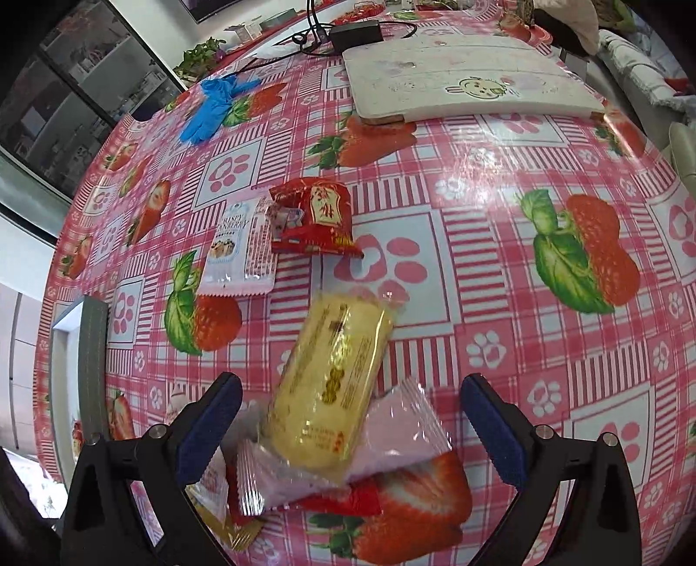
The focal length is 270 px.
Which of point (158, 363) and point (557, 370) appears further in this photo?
point (158, 363)

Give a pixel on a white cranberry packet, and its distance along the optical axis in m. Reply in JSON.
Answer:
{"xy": [237, 250], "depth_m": 0.146}

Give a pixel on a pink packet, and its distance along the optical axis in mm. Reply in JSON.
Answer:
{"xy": [391, 440], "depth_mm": 98}

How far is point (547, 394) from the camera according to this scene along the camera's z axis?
97mm

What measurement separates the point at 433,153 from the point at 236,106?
0.270 m

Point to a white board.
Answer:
(470, 78)

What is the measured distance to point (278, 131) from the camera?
0.204m

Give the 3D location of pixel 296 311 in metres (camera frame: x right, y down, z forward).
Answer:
(-0.029, 0.007, 0.143)

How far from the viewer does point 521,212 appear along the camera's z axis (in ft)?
0.411

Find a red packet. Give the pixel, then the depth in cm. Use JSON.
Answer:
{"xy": [315, 215], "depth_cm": 12.8}

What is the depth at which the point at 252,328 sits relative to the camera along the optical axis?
0.148 m

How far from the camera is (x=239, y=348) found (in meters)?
0.147

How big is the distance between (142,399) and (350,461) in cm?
18.5

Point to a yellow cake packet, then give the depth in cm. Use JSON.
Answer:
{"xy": [332, 383], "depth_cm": 10.0}

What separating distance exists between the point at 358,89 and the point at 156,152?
0.342 meters

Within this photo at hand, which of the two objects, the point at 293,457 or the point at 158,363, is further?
the point at 158,363

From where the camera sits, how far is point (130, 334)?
0.606 ft

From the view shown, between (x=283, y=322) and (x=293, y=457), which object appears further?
(x=283, y=322)

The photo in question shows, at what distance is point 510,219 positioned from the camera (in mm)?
126

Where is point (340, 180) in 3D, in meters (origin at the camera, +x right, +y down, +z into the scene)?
(-0.007, -0.077, 0.163)

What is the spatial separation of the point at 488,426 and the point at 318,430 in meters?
0.063

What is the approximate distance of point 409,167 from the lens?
0.153m
